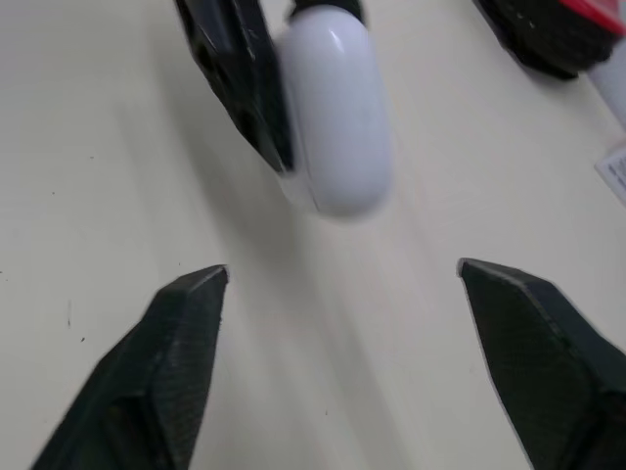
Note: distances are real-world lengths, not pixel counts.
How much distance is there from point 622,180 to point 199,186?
490mm

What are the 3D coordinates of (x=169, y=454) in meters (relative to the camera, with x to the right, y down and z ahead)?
(-0.025, 0.037, 0.062)

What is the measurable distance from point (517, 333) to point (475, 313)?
2.1 centimetres

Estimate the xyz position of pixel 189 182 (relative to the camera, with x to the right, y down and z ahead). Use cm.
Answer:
(-6.9, -2.8, 20.5)

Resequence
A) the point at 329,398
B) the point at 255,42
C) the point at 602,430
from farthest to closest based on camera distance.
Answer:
the point at 329,398
the point at 255,42
the point at 602,430

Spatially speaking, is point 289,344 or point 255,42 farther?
point 289,344

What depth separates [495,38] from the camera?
505 millimetres

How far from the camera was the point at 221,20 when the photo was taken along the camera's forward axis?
11.2cm

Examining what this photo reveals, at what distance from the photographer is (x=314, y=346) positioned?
0.20 m

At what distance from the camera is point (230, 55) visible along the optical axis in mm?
115

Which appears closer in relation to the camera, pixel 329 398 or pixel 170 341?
pixel 170 341

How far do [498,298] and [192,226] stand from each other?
0.509 ft

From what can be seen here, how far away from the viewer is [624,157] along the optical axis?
43.6cm

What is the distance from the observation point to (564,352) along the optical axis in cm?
6.2

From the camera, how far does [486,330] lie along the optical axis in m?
0.09

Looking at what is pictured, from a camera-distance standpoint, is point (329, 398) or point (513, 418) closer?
point (513, 418)

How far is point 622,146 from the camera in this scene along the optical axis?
1.494 feet

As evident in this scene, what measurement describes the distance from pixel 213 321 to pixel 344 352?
0.13m

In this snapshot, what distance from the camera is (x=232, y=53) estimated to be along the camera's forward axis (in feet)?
0.38

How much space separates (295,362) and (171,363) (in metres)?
0.13

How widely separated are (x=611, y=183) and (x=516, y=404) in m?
0.50

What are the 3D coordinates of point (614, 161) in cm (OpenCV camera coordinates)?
(35.5, -8.8, 44.3)

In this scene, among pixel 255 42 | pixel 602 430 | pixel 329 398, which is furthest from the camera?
pixel 329 398
